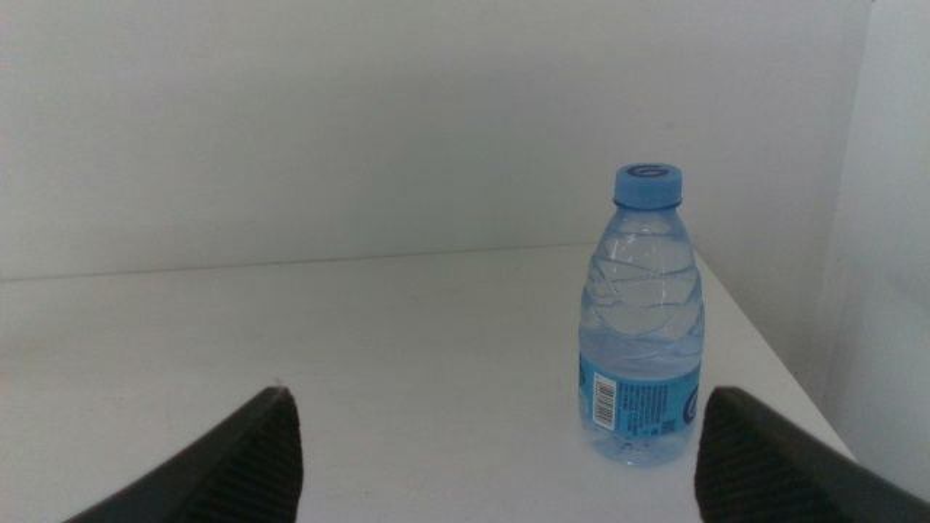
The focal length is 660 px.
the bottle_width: 0.061 m
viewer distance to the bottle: 0.337 m
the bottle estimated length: 0.165 m
